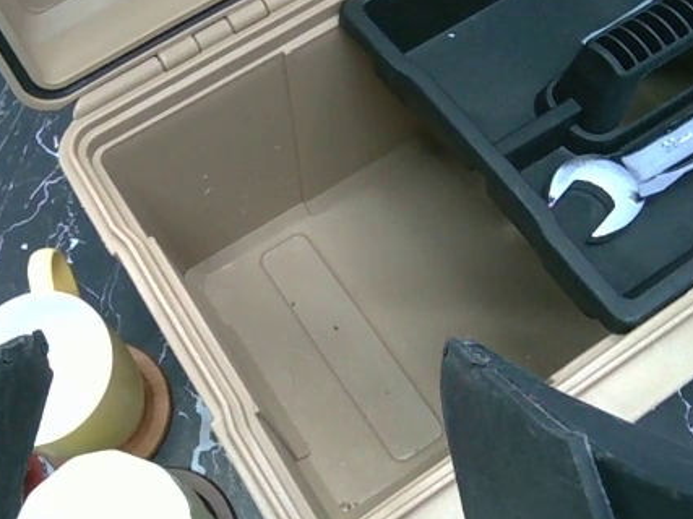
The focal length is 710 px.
State whether the orange-brown coaster @ column 151, row 420 appears left or right of the gripper.
(1) right (2) left
-> (2)
Forward gap along the approach axis between gripper tips and the orange-brown coaster @ column 151, row 420?
(1) 24.3 cm (2) 13.0 cm (3) 7.0 cm
-> (2)
